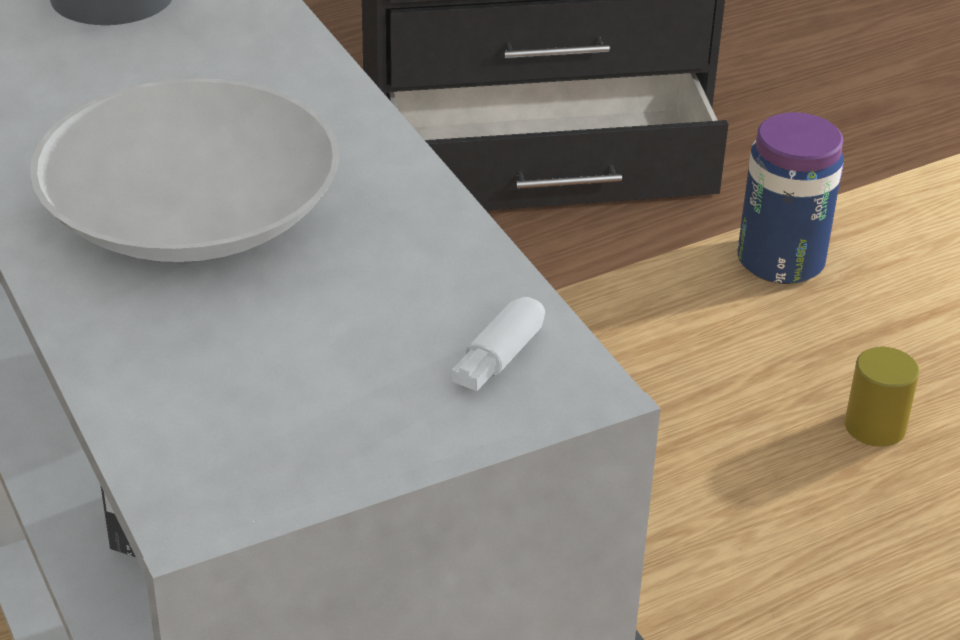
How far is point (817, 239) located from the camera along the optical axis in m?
1.514

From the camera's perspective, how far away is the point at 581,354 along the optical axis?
29.75 inches

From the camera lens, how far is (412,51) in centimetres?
278.3

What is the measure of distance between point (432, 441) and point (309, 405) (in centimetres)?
5.3

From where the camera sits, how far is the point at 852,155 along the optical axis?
2.992 meters

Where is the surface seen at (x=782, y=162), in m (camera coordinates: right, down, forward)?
(0.244, -0.127, 1.468)

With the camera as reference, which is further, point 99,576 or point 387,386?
point 99,576

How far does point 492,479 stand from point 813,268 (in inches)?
34.59

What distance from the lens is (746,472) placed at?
136.0cm

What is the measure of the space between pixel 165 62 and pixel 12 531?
465mm

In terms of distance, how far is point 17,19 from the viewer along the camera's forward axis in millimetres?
963

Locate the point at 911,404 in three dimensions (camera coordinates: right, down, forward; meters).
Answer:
(0.326, 0.064, 1.372)

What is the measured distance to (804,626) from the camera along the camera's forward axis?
1242 millimetres

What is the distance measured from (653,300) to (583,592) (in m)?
0.763

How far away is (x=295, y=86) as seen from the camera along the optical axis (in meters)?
0.916

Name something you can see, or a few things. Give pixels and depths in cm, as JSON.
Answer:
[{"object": "cylinder", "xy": [881, 396], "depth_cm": 135.4}]

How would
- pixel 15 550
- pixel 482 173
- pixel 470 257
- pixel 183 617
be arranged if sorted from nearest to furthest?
1. pixel 183 617
2. pixel 470 257
3. pixel 15 550
4. pixel 482 173

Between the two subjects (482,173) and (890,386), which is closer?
(890,386)
